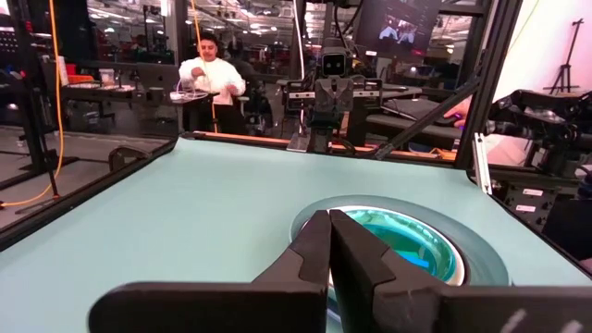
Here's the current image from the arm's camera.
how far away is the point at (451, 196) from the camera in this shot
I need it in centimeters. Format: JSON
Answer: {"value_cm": 62.0}
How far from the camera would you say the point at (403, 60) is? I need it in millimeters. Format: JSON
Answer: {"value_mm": 1266}
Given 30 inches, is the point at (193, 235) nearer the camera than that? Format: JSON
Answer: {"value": true}
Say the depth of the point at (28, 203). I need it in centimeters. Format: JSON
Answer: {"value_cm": 204.1}
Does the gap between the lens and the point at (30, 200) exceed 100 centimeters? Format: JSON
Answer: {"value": true}
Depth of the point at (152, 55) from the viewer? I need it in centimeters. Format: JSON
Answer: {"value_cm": 318.6}
